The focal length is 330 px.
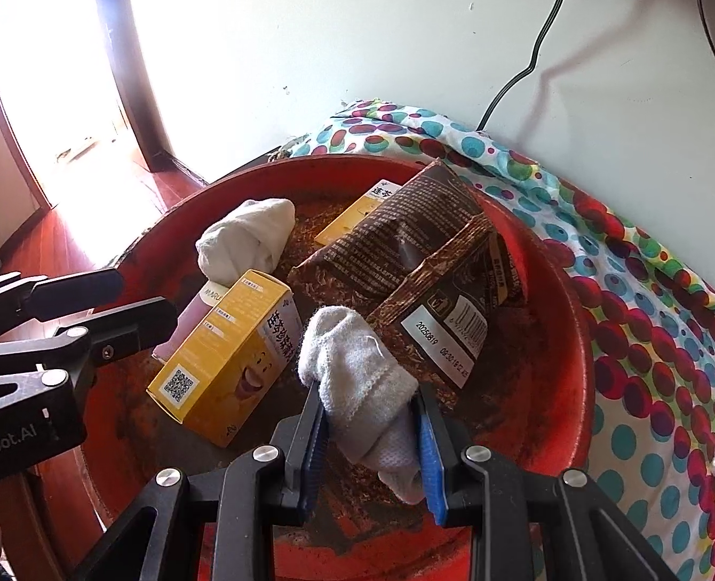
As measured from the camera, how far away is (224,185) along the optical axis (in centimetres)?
25.8

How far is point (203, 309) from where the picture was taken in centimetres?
18.6

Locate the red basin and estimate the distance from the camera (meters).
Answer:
(575,330), 0.157 meters

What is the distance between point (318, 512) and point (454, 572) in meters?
0.075

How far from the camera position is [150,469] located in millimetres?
149

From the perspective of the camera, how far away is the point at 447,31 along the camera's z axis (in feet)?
0.941

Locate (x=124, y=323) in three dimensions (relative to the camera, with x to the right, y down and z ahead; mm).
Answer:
(-86, 11, 98)

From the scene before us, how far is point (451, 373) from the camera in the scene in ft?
0.514

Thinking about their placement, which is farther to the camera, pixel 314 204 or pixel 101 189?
pixel 101 189

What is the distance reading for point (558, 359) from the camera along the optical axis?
16.8cm

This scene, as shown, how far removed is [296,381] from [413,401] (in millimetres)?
101

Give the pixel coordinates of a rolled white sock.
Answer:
(359, 383)

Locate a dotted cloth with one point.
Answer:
(666, 319)

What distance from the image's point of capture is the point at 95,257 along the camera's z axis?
1222 mm

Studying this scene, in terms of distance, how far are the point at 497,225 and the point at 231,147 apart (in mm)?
916

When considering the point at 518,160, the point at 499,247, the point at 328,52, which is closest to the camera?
the point at 499,247

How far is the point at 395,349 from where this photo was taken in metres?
0.166

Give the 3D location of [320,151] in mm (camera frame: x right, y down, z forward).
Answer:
(-44, -161, 353)

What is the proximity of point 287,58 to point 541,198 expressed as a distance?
50.9cm

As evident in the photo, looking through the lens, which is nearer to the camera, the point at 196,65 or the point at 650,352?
the point at 650,352
